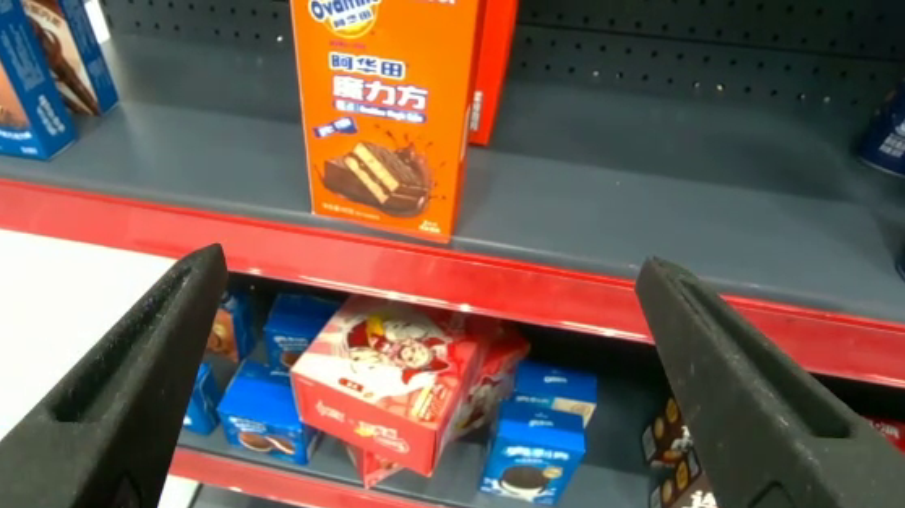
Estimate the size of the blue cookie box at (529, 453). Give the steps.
Actual size ≈ 9.6 cm
Edges: (492, 445), (578, 464)
Size in pixels = sqrt((578 - 492)^2 + (464 - 445)^2) = 88 px
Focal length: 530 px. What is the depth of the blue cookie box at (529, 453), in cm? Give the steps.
Depth = focal length * actual size / size in pixels = 530 * 9.6 / 88 = 57.8 cm
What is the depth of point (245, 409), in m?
0.656
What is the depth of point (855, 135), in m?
0.498
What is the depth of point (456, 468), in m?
0.687
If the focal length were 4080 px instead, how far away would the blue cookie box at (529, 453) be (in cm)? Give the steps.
Depth = focal length * actual size / size in pixels = 4080 * 9.6 / 88 = 445.1 cm
